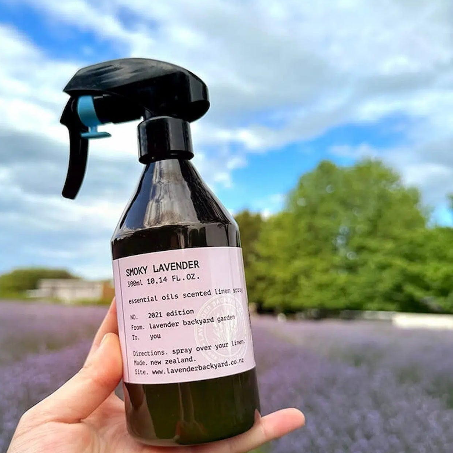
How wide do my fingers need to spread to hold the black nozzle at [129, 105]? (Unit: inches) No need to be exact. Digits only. 3
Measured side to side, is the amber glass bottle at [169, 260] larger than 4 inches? No
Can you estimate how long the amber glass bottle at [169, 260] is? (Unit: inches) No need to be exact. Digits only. 7
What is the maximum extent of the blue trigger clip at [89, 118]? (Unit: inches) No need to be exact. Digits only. 1
